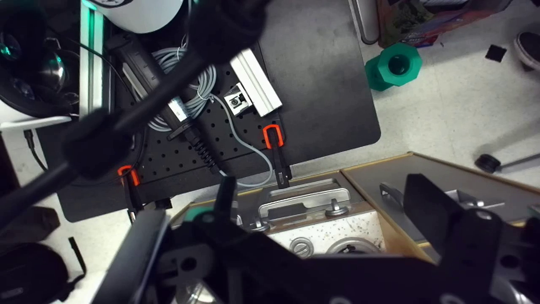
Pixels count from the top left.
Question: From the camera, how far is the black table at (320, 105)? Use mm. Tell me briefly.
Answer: The z-distance from the camera to the black table at (320, 105) is 528 millimeters.

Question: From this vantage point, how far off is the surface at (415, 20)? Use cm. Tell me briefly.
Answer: The surface at (415, 20) has a depth from the camera of 83.9 centimeters.

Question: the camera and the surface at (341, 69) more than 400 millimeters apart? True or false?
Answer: True

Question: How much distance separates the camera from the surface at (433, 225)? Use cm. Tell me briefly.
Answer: In this image, the depth of the surface at (433, 225) is roughly 13.5 centimeters.

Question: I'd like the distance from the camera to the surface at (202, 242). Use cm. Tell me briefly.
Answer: Measured from the camera, the surface at (202, 242) is 10.8 centimeters away.

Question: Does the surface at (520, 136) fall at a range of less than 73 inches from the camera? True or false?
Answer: True

